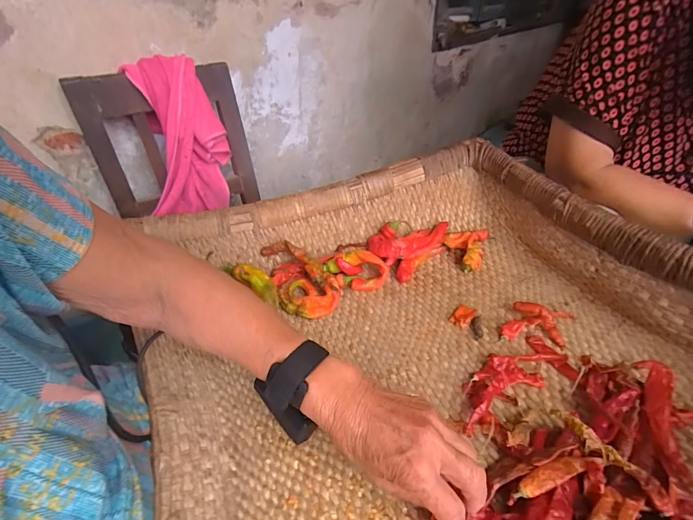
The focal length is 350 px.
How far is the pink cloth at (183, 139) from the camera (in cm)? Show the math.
Edge pixels: (161, 54), (199, 212)
Real size ≈ 28.1 cm
Apparent size = √((199 - 161)² + (212 - 54)²) = 163 px
Distance = focal length · real size / apparent size = 350 · 28.1 / 163 = 60.3 cm
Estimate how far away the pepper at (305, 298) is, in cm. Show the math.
Edge pixels: (277, 291), (338, 302)
Real size ≈ 8.4 cm
Apparent size = √((338 - 277)² + (302 - 291)²) = 62 px
Distance = focal length · real size / apparent size = 350 · 8.4 / 62 = 47.4 cm
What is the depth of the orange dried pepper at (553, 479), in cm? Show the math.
Edge pixels: (512, 496), (585, 458)
Real size ≈ 6.6 cm
Apparent size = √((585 - 512)² + (496 - 458)²) = 82 px
Distance = focal length · real size / apparent size = 350 · 6.6 / 82 = 28.2 cm
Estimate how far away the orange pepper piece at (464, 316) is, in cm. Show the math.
Edge pixels: (469, 306), (456, 326)
Real size ≈ 3.0 cm
Apparent size = √((469 - 456)² + (326 - 306)²) = 24 px
Distance = focal length · real size / apparent size = 350 · 3.0 / 24 = 43.8 cm
